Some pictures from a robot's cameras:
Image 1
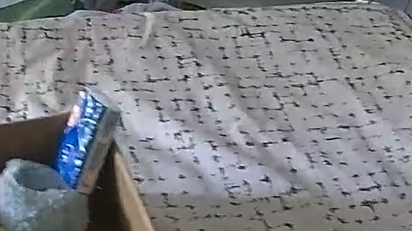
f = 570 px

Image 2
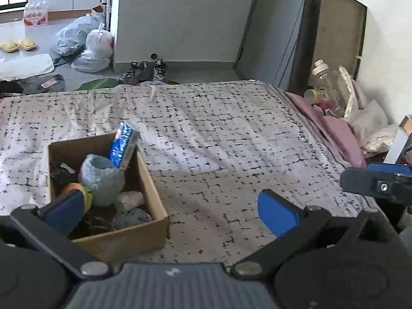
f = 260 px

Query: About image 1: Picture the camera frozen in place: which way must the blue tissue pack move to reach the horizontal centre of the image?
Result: Right
